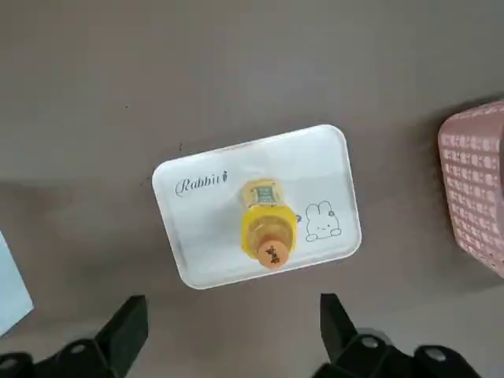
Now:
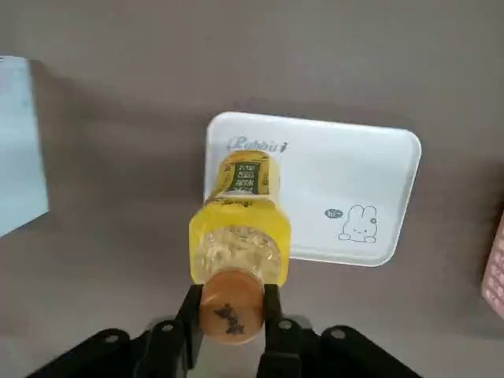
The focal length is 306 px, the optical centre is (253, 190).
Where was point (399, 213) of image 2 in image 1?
[351, 199]
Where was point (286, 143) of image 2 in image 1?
[225, 172]
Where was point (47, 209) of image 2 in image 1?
[32, 307]
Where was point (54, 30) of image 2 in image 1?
out of view
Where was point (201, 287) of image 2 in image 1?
on the gripper
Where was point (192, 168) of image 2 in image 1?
[151, 222]
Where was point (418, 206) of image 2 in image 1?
[365, 186]
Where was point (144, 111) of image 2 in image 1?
[93, 186]
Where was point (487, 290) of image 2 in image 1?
[460, 240]
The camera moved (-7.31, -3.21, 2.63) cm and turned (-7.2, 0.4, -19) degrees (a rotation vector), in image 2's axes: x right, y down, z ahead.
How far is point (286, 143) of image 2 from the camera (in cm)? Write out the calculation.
Match in image 1: (225, 172)
Lens distortion: small
Corrected for the turn = (225, 172) rotated by (7.2, -0.4, 19) degrees = (236, 125)
Disparity in x = 236 - 286 = -50 px
Pixels from centre = 236 - 253 = -17 px
Depth = (focal length * move right - pixels from centre * move ahead) / disparity = (306 * (-7.31) - (-17) * 2.63) / (-50) = (-2236.86 - (-44.71)) / (-50) = -2192.15 / (-50) = 43.8 cm
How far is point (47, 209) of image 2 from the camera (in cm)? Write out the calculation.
Match in image 1: (32, 307)
Lens distortion: small
Corrected for the turn = (32, 307) rotated by (7.2, -0.4, 19) degrees = (15, 190)
Disparity in x = 15 - 47 = -32 px
Pixels from centre = 15 - 253 = -238 px
Depth = (focal length * move right - pixels from centre * move ahead) / disparity = (306 * (-7.31) - (-238) * 2.63) / (-32) = (-2236.86 - (-625.94)) / (-32) = -1610.92 / (-32) = 50.3 cm
